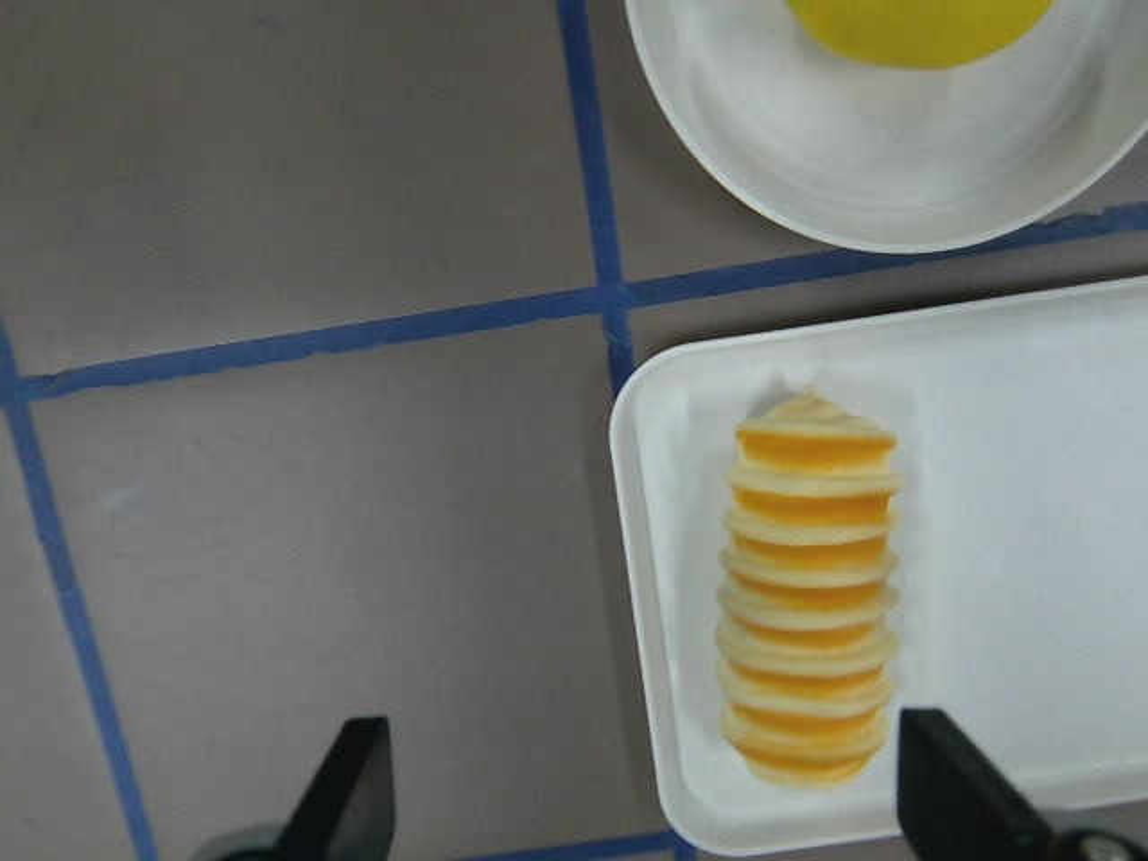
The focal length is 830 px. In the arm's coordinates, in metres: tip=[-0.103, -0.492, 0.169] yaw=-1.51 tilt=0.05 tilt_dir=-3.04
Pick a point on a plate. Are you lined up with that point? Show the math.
Plate: at (1014, 399)
Where the gripper would land: (607, 504)
Gap right in the picture ≈ 0.159 m
Gap up in the picture ≈ 0.039 m
Picture right, in the arm's axes = (cos(yaw), sin(yaw)) = (cos(-1.51), sin(-1.51)) = (0.061, -0.998)
Picture up, in the arm's axes = (-sin(yaw), cos(yaw)) = (0.998, 0.061)
Move = gap right · picture right + gap up · picture up = 0.159 · (0.061, -0.998) + 0.039 · (0.998, 0.061) = (0.049, -0.156) m
Goal = tip + move = (-0.103, -0.492) + (0.049, -0.156) = (-0.054, -0.648) m
Distance to move = √(0.049² + (-0.156)²) = 0.164 m
Lined up (within 0.02 m)? 0.164 ≥ 0.02, so no
